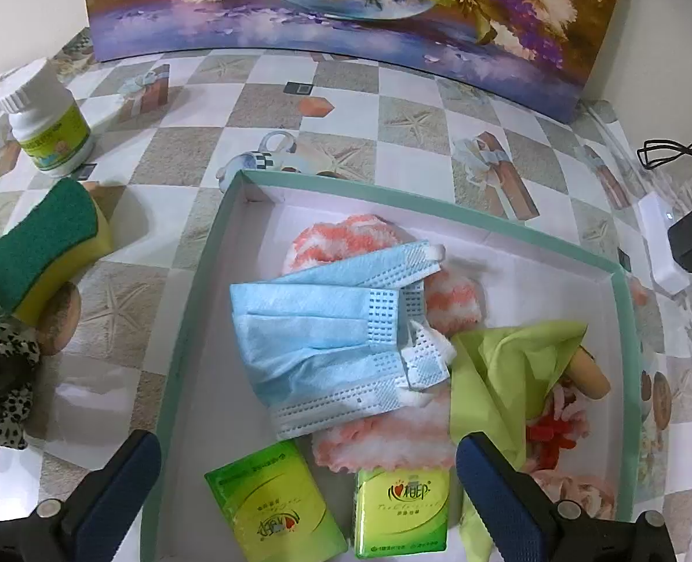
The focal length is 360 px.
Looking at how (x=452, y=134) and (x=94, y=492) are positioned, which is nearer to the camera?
(x=94, y=492)

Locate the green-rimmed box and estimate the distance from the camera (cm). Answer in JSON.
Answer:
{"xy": [195, 291], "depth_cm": 16.9}

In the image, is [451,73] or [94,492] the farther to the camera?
[451,73]

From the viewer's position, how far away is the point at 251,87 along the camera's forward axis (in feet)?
0.942

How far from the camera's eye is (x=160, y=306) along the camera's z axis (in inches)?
7.52

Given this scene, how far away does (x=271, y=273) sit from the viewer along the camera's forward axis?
206 millimetres

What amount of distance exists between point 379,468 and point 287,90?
30.3cm

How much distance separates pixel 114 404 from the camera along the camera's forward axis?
0.162 meters

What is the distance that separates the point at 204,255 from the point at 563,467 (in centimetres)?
25.5

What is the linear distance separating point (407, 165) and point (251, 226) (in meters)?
0.126

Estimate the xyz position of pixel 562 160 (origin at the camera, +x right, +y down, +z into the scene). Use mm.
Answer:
(225, -131, 305)

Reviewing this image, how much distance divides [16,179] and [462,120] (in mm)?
426

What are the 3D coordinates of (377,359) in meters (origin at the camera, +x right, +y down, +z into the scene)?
(0.013, 0.033, 0.146)

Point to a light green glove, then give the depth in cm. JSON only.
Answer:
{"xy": [508, 378], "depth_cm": 17.3}

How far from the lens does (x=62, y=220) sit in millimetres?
177

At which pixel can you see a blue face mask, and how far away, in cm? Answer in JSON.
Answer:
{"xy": [328, 338], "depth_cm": 14.0}

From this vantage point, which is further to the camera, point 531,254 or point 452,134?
point 452,134

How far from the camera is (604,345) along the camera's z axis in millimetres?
219

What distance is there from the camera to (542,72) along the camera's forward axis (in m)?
0.309

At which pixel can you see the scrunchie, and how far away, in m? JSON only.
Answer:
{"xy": [10, 413], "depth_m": 0.123}

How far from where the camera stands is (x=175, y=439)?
153 millimetres
